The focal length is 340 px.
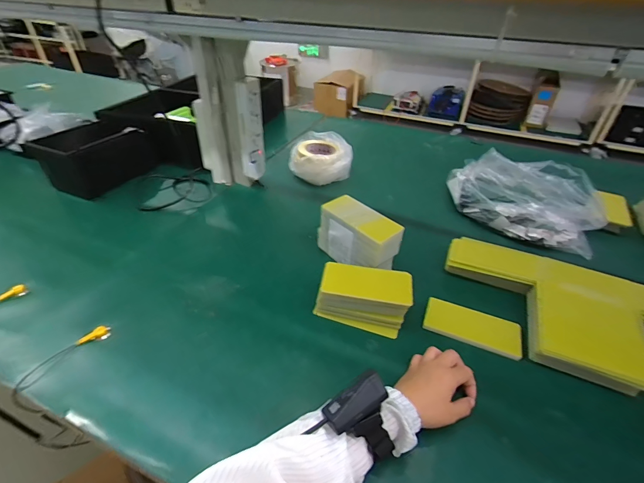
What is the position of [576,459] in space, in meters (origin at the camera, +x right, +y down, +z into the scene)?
(0.293, 0.250, 0.394)

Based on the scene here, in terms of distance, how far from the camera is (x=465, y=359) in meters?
0.499

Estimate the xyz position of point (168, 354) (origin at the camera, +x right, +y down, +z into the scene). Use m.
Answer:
(-0.232, 0.170, 0.516)

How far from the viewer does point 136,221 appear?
2.514ft

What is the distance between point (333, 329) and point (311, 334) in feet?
0.116

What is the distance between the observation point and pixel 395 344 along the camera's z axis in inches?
20.62

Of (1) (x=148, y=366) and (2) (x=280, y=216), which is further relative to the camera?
(2) (x=280, y=216)

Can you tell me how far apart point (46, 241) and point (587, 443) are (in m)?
0.968

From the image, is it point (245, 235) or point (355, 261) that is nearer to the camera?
point (355, 261)

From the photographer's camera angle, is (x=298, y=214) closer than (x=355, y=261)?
No

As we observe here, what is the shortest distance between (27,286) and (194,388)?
15.12 inches

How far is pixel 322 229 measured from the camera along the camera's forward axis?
0.658 m

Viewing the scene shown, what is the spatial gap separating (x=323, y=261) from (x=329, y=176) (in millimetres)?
299

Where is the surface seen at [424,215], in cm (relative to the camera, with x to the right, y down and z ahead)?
(25.7, -6.5, 85.7)

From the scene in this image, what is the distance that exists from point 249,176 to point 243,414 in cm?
55.2

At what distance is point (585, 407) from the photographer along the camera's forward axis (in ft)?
1.453

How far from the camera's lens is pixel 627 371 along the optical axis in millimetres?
548

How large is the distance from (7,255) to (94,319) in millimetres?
294

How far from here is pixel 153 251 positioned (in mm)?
689

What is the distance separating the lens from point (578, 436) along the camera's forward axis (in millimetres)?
411

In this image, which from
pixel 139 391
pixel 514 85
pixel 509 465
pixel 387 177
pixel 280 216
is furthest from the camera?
pixel 514 85

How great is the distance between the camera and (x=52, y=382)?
45.4cm

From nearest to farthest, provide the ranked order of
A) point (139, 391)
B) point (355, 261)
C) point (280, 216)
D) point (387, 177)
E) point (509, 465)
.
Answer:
point (509, 465), point (139, 391), point (355, 261), point (280, 216), point (387, 177)
